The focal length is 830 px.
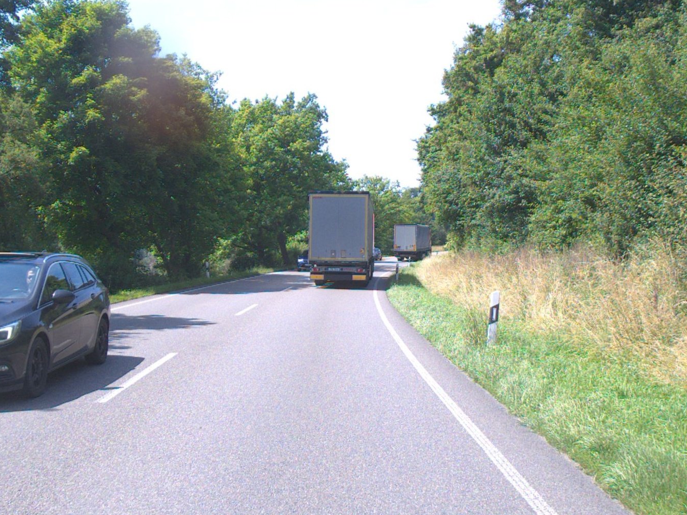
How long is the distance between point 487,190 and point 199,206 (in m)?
16.6

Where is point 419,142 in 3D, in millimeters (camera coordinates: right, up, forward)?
(5541, 7985, 60680)

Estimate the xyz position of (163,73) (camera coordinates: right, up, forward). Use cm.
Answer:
(-768, 748, 3499)

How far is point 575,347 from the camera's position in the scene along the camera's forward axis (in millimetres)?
12498

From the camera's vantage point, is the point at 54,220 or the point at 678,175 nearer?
the point at 678,175

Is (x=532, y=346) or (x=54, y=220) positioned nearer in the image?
(x=532, y=346)

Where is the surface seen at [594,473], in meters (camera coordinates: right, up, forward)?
(1.78, -1.46, 5.95)

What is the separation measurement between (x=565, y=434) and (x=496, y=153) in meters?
26.9

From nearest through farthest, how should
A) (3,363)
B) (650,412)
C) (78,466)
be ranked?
(78,466), (650,412), (3,363)

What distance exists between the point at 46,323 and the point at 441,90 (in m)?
54.0

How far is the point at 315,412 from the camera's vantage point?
8.03 m

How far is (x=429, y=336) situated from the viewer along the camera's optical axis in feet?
50.7

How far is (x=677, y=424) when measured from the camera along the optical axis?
6.54 metres

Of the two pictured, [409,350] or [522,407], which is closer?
[522,407]

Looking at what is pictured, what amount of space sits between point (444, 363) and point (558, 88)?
22.6 metres

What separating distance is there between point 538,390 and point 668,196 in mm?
8010

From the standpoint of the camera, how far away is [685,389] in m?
8.37

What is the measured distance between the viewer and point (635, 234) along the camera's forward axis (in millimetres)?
18411

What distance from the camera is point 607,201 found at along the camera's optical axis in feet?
65.3

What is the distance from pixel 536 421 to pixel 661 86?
11087 millimetres

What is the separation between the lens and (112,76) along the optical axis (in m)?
33.3

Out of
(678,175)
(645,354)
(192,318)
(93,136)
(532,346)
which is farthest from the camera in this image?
(93,136)

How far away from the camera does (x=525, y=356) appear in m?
11.1
